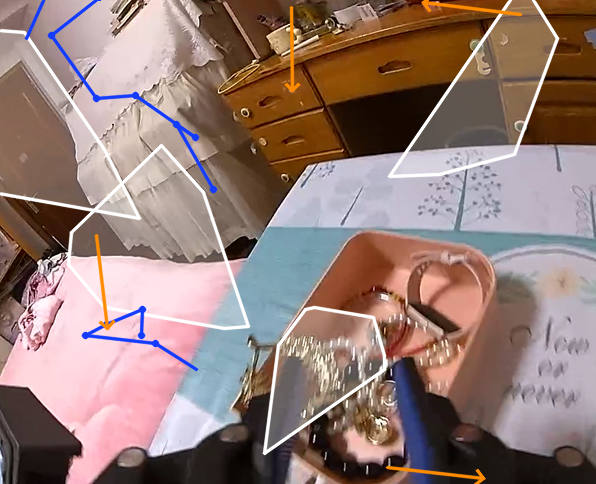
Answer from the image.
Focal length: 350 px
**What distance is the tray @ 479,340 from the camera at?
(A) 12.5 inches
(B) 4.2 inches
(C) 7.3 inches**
(C)

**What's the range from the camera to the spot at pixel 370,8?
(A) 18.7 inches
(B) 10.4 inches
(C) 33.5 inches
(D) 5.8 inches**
(C)

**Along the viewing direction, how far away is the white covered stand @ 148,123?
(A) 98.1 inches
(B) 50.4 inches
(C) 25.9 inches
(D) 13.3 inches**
(B)

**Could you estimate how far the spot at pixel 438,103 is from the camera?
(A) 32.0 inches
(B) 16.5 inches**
(A)

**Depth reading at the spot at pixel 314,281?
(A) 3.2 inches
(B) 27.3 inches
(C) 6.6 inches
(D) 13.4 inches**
(D)

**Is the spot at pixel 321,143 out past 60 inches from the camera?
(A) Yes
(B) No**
(B)

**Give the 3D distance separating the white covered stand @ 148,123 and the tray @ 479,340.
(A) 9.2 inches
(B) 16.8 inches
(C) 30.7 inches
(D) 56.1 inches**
(D)

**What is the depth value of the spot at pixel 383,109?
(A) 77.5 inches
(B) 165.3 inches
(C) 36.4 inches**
(C)

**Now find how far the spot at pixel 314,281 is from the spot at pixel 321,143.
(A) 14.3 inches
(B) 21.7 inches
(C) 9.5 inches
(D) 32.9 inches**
(D)

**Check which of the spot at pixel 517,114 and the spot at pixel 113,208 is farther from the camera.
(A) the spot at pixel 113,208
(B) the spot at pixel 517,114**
(A)

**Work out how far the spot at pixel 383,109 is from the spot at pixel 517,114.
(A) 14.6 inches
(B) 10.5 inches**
(A)

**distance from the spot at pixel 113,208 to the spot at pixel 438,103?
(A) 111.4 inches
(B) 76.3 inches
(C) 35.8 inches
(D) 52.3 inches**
(B)

